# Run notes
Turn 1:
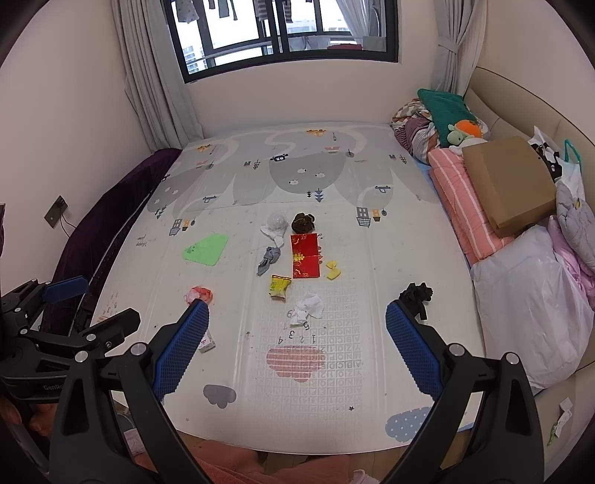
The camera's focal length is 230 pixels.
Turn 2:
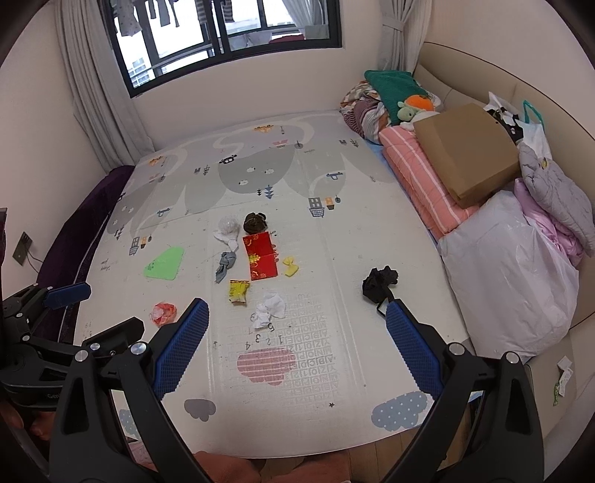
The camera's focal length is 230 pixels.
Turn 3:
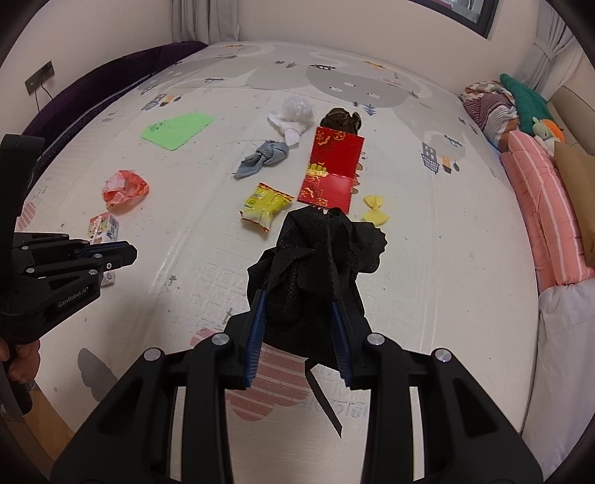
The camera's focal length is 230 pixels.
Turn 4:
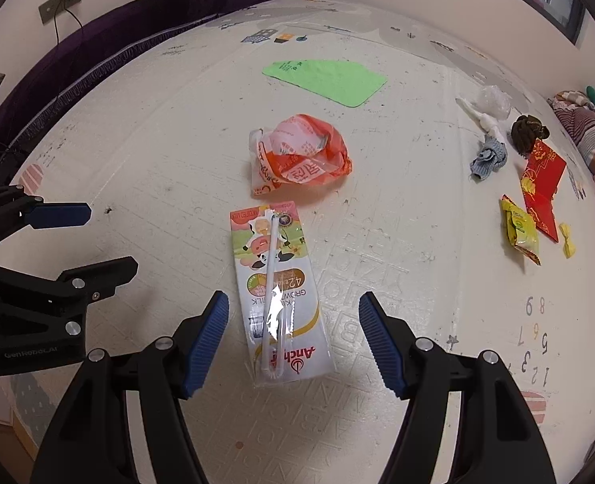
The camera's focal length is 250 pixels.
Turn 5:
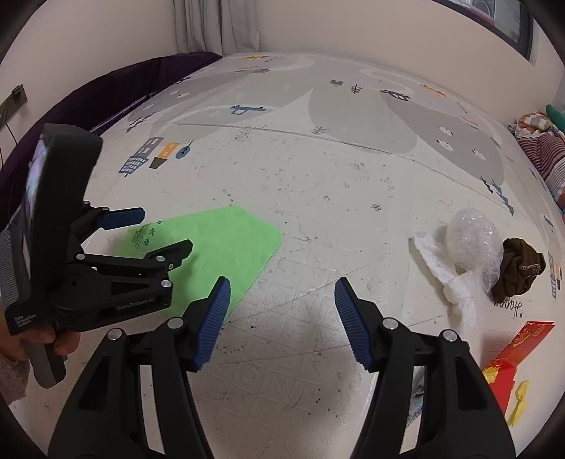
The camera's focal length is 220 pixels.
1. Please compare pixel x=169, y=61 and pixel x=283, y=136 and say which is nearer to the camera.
pixel x=283, y=136
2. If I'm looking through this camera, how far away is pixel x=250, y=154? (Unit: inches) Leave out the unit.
11.3
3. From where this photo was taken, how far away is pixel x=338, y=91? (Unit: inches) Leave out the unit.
18.1
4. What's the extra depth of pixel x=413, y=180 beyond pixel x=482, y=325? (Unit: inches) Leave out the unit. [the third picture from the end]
5.4
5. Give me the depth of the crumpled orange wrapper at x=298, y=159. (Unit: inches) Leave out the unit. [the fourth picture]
7.2
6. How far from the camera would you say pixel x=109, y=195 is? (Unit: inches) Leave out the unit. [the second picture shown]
42.4
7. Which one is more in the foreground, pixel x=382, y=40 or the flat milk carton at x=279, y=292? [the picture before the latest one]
flat milk carton at x=279, y=292
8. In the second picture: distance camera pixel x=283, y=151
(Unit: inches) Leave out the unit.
44.8
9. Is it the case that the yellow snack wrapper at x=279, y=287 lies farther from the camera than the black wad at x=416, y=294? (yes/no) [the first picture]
yes
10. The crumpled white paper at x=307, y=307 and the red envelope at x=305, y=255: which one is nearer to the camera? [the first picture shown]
crumpled white paper
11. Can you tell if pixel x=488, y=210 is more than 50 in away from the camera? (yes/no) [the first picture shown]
no
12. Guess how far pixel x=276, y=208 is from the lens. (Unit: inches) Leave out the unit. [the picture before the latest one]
6.8
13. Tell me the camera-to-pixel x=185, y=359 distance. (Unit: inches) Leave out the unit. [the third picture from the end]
2.8
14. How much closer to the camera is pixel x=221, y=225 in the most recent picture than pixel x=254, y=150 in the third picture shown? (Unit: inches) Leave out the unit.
7.8
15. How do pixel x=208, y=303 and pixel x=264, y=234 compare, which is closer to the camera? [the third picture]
pixel x=208, y=303
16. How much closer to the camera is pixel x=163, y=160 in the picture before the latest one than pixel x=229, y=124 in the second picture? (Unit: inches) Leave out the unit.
48.0
